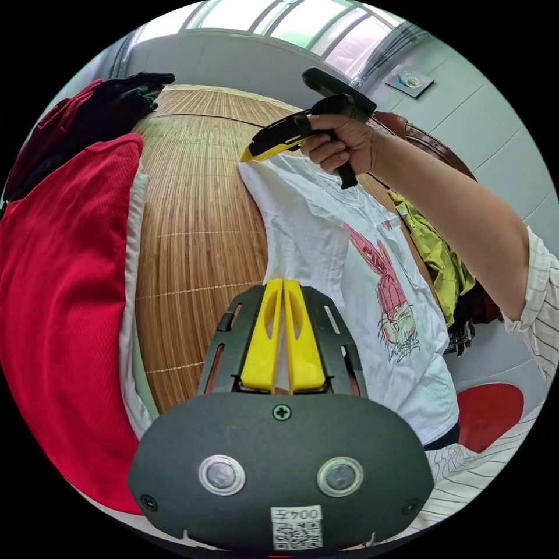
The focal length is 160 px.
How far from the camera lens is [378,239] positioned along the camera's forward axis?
401mm

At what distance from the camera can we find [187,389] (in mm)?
128

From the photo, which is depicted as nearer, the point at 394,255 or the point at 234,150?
the point at 234,150

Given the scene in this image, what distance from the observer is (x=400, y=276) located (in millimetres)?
386

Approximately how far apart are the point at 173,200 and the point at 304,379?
276 millimetres

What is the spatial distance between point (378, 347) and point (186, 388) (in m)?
0.299

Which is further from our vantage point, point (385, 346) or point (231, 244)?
point (385, 346)

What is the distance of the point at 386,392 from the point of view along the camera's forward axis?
226mm

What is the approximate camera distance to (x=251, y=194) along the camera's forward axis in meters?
0.255

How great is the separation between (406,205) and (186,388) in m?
1.032

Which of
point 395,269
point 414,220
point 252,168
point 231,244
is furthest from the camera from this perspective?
point 414,220

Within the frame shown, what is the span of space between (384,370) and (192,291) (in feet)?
1.093

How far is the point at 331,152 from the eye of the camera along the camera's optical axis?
161 millimetres

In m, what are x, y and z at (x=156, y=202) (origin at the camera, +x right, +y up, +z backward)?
(-0.187, 0.123, -0.186)

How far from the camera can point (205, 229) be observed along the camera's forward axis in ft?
0.668

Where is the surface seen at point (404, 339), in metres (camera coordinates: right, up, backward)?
(0.277, -0.122, -0.296)

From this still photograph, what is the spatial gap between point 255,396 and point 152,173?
14.05 inches

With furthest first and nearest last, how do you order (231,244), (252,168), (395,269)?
(395,269), (252,168), (231,244)

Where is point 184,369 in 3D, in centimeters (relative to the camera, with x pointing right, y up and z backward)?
(-9.6, -8.5, -13.6)

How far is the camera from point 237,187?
0.257 meters

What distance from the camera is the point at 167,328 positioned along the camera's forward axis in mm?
144

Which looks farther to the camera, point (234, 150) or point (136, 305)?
point (234, 150)

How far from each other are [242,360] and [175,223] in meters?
0.210
